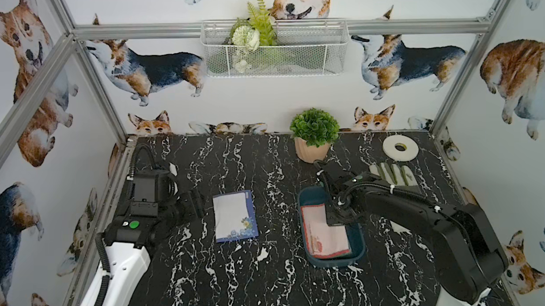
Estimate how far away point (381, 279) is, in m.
0.89
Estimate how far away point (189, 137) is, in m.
1.25
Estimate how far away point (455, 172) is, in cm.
118.6
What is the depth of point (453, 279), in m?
0.50
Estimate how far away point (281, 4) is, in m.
0.92
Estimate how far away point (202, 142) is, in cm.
122.1
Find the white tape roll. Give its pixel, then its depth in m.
(397, 148), 1.189 m
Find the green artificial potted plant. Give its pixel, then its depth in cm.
(313, 131), 101.3 cm
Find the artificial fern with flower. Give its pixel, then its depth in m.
(247, 34), 0.832 m
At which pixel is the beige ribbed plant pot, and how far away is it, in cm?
(312, 154), 110.7 cm
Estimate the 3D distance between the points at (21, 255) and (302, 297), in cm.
66.4
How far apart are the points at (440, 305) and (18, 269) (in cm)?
86.1
